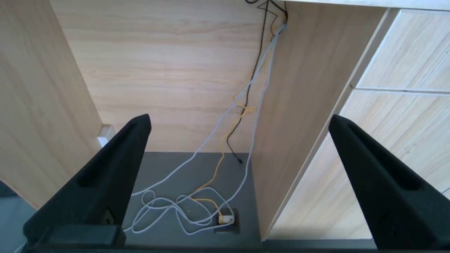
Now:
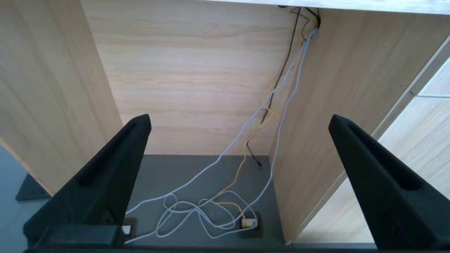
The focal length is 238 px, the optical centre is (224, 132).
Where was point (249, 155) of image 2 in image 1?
[228, 152]
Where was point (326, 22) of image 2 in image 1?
[292, 18]
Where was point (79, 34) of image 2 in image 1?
[47, 29]
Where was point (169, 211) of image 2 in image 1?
[146, 207]
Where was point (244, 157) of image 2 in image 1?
[222, 154]
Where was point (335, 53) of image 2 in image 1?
[298, 48]
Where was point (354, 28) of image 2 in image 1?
[311, 23]
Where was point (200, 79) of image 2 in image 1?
[174, 75]
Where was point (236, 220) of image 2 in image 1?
[212, 216]
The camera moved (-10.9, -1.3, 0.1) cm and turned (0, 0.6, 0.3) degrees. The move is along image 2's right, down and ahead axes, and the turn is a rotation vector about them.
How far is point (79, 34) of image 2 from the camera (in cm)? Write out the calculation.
Match in image 1: (47, 29)
Lens distortion: small
Without the rotation = (47, 29) rotated by (0, -0.6, -0.3) degrees = (43, 29)
Shift in x = 43 − 79 = -36 px
Pixels from centre = 43 − 224 = -181 px
Depth = (focal length × move right − pixels from centre × move ahead) ÷ shift = (238 × (-10.9) − (-181) × 0.1) ÷ (-36) = (-2594.2 − (-18.1)) ÷ (-36) = -2576.1 ÷ (-36) = 71.6 cm
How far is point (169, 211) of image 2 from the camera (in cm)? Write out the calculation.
Match in image 1: (146, 207)
Lens distortion: small
Without the rotation = (146, 207) rotated by (0, -0.6, -0.3) degrees = (144, 208)
Shift in x = 144 − 169 = -25 px
Pixels from centre = 144 − 224 = -80 px
Depth = (focal length × move right − pixels from centre × move ahead) ÷ shift = (238 × (-10.9) − (-80) × 0.1) ÷ (-25) = (-2594.2 − (-8)) ÷ (-25) = -2586.2 ÷ (-25) = 103.4 cm
